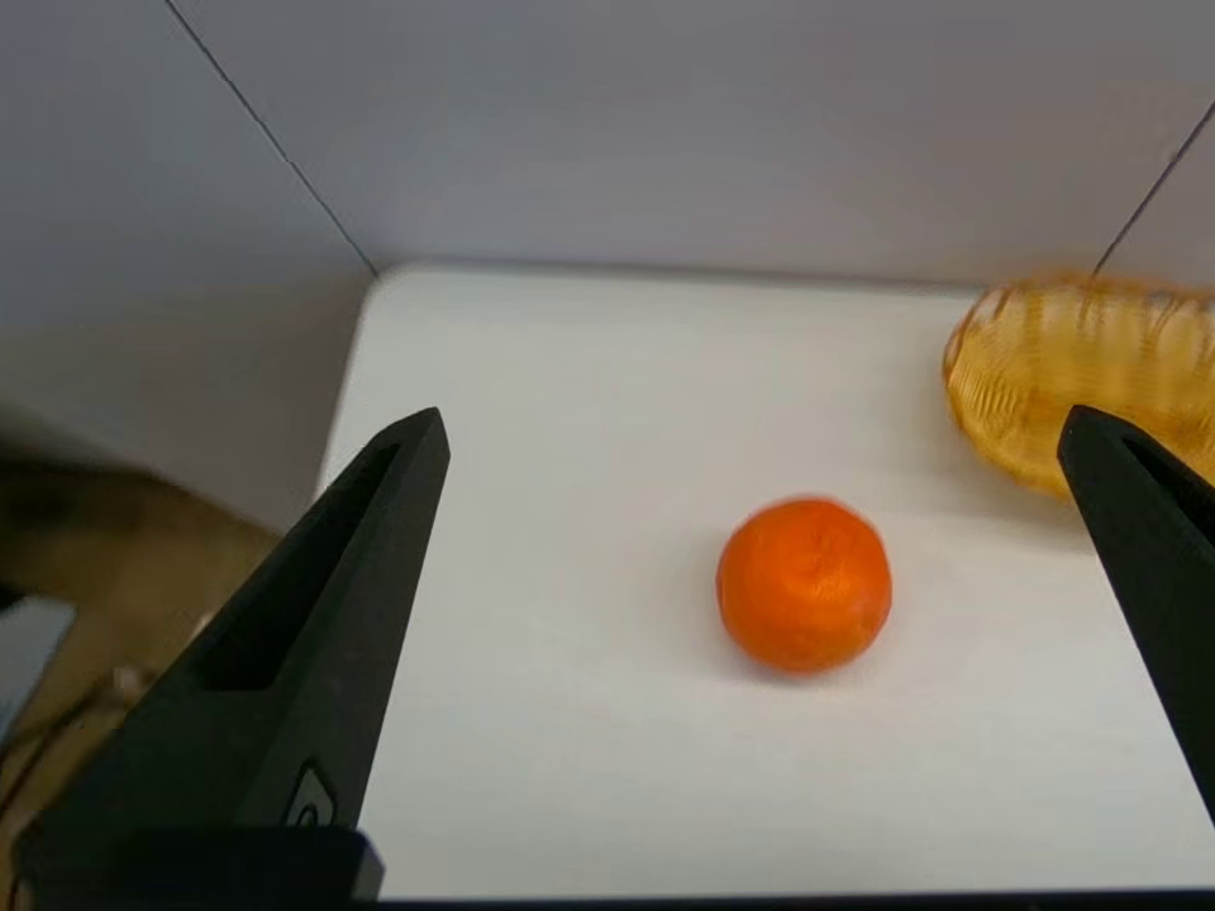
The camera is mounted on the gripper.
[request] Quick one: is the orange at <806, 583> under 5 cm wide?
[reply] No
